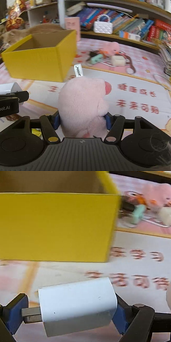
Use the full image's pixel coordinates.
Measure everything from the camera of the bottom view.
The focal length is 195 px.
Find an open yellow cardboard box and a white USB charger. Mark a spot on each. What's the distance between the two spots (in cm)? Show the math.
Open yellow cardboard box: pixel (34, 224), depth ≈ 25.5 cm
White USB charger: pixel (77, 306), depth ≈ 11.2 cm
Difference across the image ≈ 8.4 cm
Depth difference = 25.5 - 11.2 = 14.3 cm
Straight-line distance = √(difference across the image² + depth difference²) = √(8.4² + 14.3²) = 16.6 cm
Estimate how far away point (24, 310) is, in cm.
11.6
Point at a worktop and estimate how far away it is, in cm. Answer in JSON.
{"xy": [146, 252], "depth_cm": 33.2}
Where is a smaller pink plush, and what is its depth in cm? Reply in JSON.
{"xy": [158, 195], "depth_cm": 39.8}
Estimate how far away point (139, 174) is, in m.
0.67
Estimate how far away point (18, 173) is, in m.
0.41
